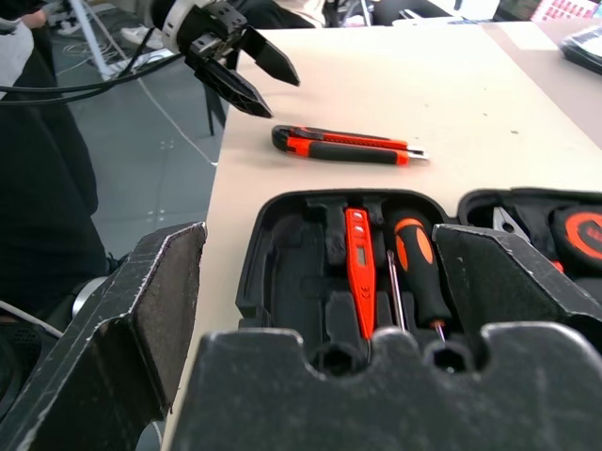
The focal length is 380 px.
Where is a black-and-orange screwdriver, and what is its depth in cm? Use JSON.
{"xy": [420, 263], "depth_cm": 24.8}
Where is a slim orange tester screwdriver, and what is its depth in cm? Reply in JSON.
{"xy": [358, 268], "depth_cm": 25.0}
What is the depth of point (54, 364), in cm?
5.4
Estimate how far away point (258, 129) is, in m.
0.412
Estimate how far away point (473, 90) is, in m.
0.464
